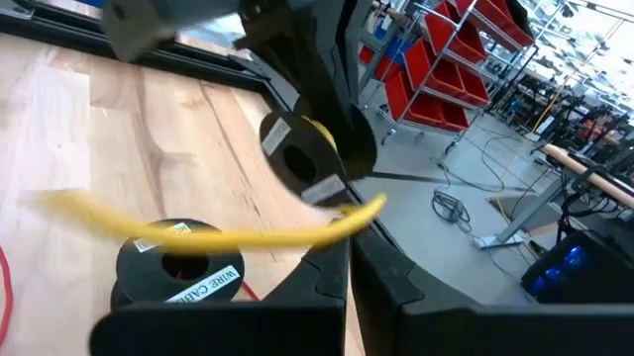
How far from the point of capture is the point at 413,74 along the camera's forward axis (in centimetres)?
279.0

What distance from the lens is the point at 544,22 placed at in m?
4.082

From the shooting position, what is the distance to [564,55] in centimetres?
402.8

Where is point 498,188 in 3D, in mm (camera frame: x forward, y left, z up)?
(3395, -1923, -87)

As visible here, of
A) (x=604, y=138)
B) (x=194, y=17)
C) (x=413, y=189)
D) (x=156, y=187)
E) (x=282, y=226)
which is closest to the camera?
(x=194, y=17)

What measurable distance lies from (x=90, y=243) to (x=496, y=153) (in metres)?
4.734

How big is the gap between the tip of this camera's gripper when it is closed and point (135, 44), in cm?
10.1

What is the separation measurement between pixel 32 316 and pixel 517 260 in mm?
2704

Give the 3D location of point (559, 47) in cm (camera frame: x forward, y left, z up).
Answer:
(404.1, -307.1, 168.8)

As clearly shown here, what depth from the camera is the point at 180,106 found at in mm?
377

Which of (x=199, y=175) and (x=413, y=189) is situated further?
(x=413, y=189)

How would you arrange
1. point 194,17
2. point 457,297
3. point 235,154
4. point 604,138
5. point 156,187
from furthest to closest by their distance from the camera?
point 604,138, point 235,154, point 156,187, point 194,17, point 457,297

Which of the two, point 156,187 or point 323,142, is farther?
point 156,187

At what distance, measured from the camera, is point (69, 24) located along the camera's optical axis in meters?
0.384

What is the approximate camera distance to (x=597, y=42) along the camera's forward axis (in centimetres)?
381.9

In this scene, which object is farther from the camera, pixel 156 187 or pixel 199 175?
pixel 199 175

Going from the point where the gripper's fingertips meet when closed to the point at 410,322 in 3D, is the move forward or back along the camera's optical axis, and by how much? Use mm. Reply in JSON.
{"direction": "back", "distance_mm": 54}

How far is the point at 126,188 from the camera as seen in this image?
0.806 ft

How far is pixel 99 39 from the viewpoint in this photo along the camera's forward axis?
379mm

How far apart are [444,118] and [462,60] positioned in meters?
0.612

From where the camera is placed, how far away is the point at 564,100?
418.5cm

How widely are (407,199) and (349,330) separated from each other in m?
2.145

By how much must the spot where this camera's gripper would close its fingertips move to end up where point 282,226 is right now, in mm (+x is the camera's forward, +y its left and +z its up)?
(183, 43, -24)

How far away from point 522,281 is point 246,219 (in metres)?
2.332

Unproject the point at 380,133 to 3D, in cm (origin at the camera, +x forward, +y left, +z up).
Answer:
(306.9, -60.0, 45.2)

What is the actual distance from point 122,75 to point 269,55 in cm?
28.7

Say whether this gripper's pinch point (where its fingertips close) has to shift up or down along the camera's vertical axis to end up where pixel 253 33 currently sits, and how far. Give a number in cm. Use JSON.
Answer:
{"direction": "up", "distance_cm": 9.0}
